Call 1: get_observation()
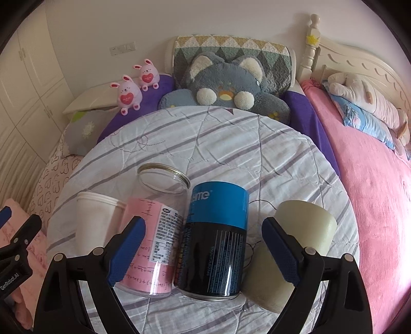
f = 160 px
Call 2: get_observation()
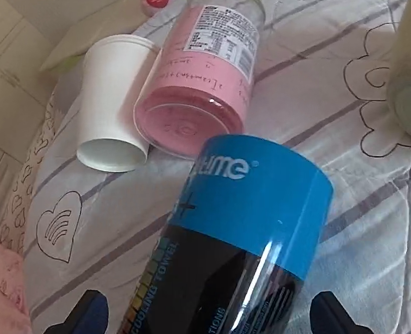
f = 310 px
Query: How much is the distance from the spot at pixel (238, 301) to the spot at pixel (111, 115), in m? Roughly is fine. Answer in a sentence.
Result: The distance is about 0.15 m.
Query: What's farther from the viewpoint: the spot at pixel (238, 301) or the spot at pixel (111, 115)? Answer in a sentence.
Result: The spot at pixel (111, 115) is deeper.
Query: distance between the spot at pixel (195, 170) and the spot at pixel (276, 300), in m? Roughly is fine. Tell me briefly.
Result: About 0.06 m apart.
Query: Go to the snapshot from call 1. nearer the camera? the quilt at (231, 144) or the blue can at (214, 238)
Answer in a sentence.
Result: It looks like the blue can is nearer.
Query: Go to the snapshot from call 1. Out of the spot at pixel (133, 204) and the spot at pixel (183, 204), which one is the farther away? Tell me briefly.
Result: Probably the spot at pixel (183, 204).
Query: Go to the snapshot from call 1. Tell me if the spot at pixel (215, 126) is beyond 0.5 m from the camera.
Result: no
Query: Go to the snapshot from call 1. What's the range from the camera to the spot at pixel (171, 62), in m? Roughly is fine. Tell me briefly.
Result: Somewhere near 0.72 m.
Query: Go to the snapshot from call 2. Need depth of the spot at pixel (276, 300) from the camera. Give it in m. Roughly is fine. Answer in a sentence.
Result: The spot at pixel (276, 300) sits about 0.10 m away.
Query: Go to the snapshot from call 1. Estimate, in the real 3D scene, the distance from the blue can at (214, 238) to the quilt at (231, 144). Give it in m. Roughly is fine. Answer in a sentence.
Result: My estimate is 0.17 m.
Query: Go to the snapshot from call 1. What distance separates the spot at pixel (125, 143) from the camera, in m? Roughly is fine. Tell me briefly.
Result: Around 0.27 m.
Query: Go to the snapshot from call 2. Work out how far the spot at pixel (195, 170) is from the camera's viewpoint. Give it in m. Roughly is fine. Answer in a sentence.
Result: Its depth is about 0.12 m.
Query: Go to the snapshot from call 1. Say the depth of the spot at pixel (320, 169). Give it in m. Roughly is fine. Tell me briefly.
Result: About 0.22 m.
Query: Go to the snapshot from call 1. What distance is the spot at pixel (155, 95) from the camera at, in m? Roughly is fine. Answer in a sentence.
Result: It's about 0.66 m away.
